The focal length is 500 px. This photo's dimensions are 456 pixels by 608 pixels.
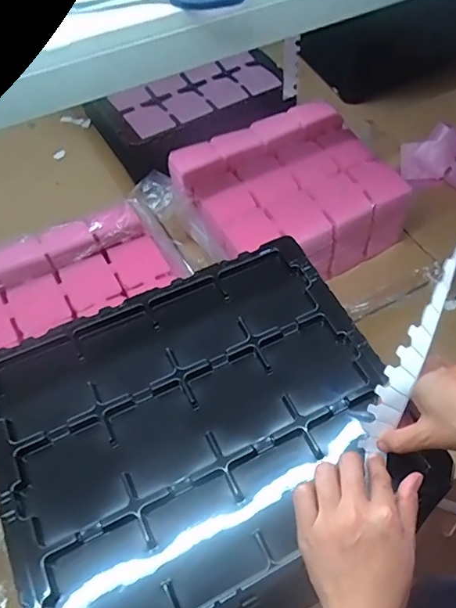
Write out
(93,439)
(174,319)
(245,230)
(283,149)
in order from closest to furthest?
1. (93,439)
2. (174,319)
3. (245,230)
4. (283,149)

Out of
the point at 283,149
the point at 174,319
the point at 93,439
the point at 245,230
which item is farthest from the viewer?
the point at 283,149

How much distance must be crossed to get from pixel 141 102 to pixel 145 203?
0.725ft

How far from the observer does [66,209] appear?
3.547ft

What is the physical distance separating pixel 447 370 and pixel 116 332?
338mm

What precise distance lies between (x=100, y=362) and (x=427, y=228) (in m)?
0.629

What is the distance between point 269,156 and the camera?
34.74 inches

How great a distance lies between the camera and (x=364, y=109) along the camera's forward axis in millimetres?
1136

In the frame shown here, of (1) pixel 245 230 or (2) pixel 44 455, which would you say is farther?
(1) pixel 245 230

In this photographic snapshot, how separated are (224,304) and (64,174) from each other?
2.193ft

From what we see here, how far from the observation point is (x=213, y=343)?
1.746ft

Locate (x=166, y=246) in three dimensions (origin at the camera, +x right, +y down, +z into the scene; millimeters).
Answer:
(-87, -84, 843)

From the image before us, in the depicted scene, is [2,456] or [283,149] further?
[283,149]

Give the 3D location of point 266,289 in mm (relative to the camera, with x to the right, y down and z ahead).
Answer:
(47, -12, 557)

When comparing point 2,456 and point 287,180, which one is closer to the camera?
point 2,456

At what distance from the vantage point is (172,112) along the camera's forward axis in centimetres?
100.9

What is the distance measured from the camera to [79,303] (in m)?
0.800

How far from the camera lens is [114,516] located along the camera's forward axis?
431mm

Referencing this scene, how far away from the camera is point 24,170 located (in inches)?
42.63

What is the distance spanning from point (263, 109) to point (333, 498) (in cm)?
81.5

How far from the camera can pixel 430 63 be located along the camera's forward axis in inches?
42.84

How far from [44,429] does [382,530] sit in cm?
32.3

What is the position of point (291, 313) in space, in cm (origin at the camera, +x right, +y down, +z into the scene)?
(7.2, 1.3, 53.3)
